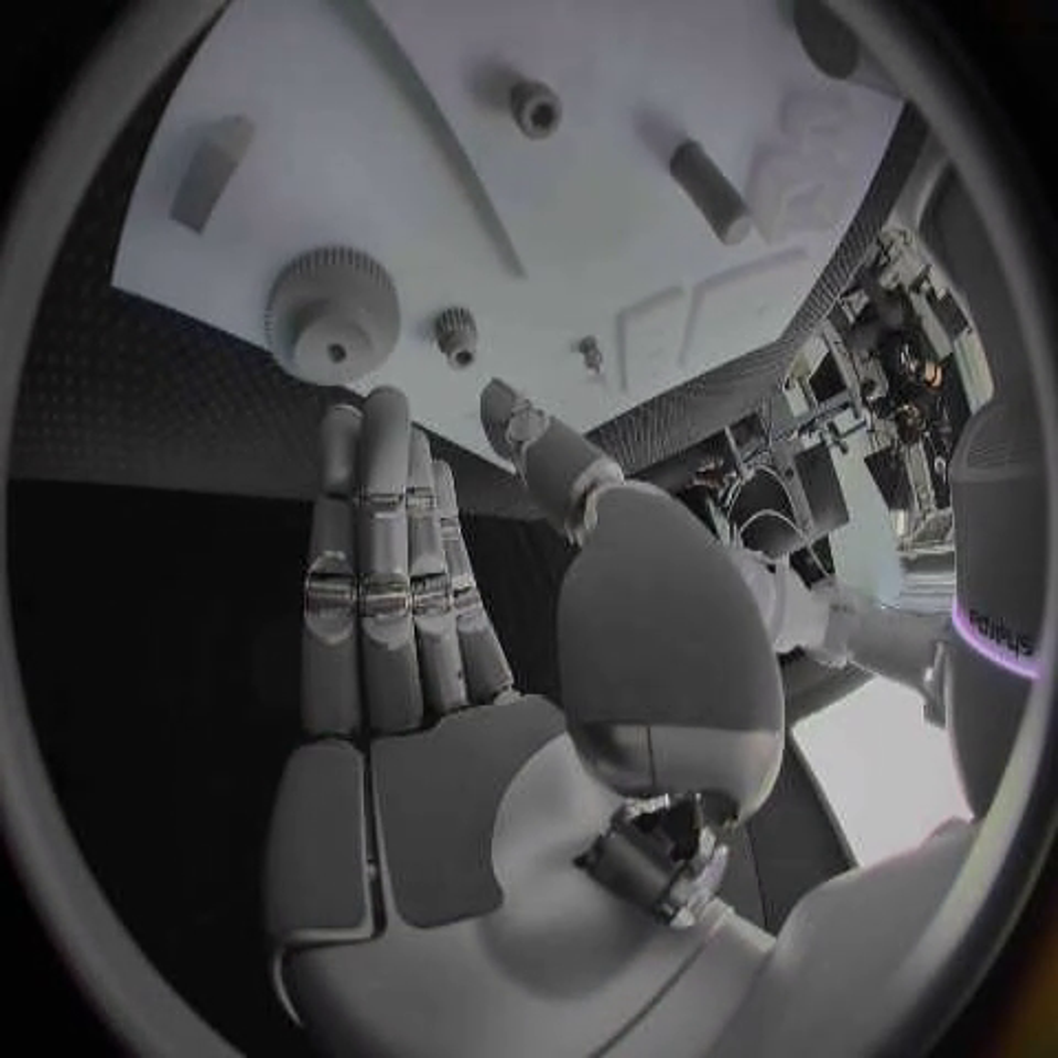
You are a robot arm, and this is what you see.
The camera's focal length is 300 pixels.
Find the true width of the small gear at <457, 336>. (Unit: millimeters)
22

Where in the image can you see the large toothed gear?
<333, 320>

